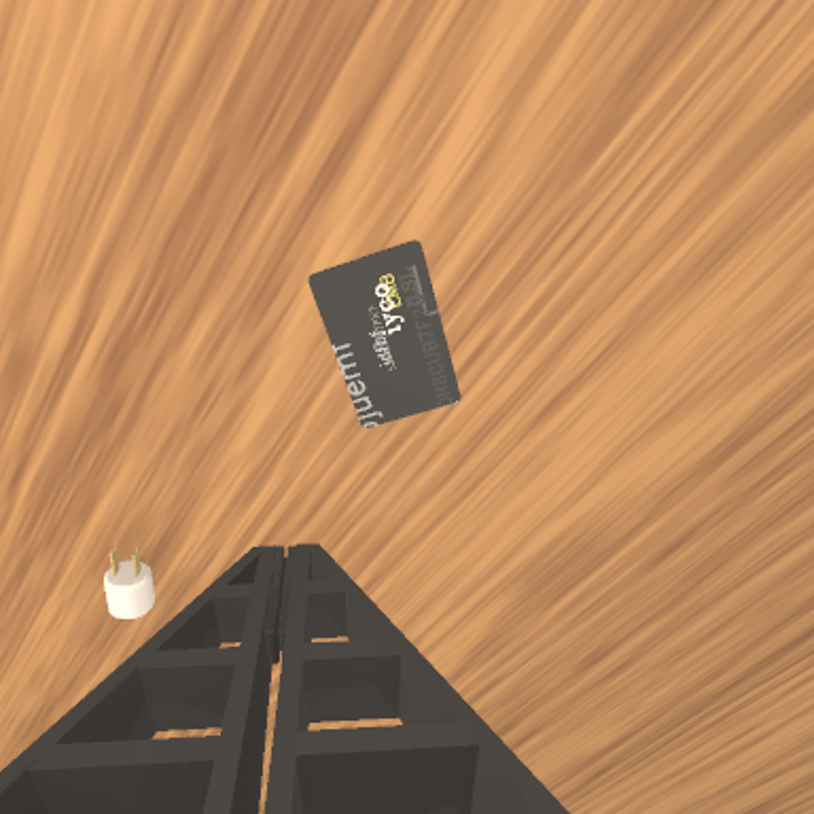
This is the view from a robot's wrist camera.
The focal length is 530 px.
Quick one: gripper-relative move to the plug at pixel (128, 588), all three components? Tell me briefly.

4.4 inches to the left, 6.1 inches down and 6.0 inches forward.

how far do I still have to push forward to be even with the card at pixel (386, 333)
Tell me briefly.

Roughly 6.5 inches.

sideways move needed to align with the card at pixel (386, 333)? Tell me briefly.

About 1.4 inches to the right, I think.

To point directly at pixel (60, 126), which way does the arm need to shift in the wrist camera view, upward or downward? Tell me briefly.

Up, as the camera sees it.

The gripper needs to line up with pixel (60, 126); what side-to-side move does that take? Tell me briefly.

Looks like 3.9 inches to the left.

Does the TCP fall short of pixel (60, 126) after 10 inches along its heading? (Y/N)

N

